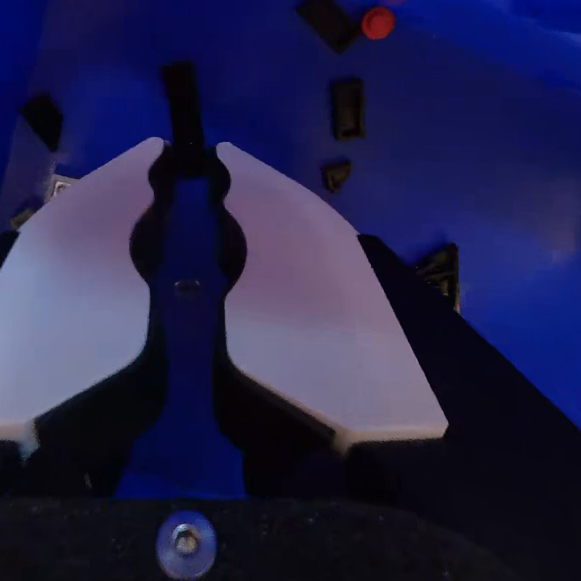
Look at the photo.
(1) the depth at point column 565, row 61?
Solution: Point column 565, row 61 sits about 11.2 centimeters away.
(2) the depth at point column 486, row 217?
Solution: Point column 486, row 217 sits about 16.9 centimeters away.
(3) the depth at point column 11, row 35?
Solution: Point column 11, row 35 sits about 9.5 centimeters away.
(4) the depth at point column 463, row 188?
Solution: Point column 463, row 188 sits about 16.1 centimeters away.
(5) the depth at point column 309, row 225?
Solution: Point column 309, row 225 sits about 9.9 centimeters away.
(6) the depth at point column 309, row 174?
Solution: Point column 309, row 174 sits about 14.9 centimeters away.
